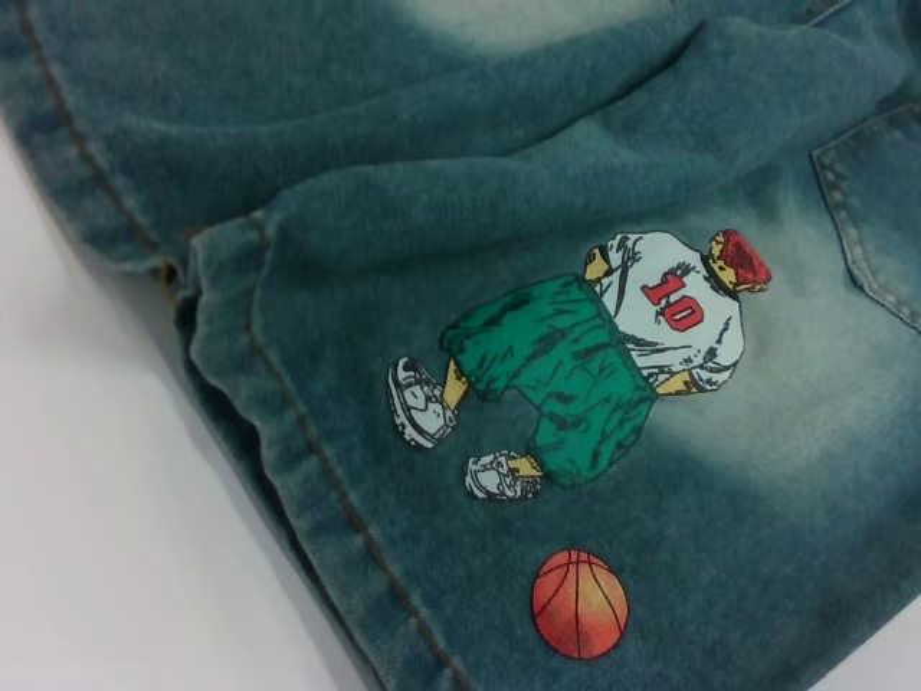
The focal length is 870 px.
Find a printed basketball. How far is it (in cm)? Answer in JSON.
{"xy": [579, 606], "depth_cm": 22.3}
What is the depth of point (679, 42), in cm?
32.5
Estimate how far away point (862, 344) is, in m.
0.32
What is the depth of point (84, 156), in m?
0.22
